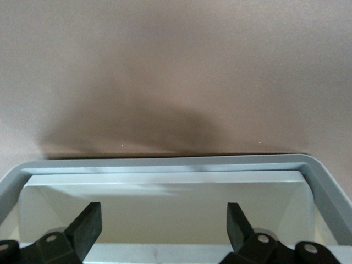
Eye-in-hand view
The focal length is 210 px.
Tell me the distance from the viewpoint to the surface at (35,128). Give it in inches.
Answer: Approximately 7.6 inches
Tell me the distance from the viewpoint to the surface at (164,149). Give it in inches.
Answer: Approximately 7.8 inches
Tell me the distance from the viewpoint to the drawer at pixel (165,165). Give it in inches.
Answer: Approximately 7.4 inches
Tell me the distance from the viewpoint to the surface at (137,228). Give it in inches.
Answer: Approximately 8.8 inches
